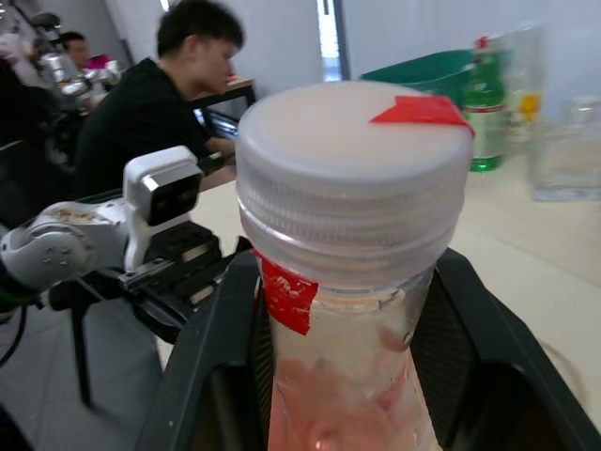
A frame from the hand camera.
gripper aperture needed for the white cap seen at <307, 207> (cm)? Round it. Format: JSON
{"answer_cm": 4}
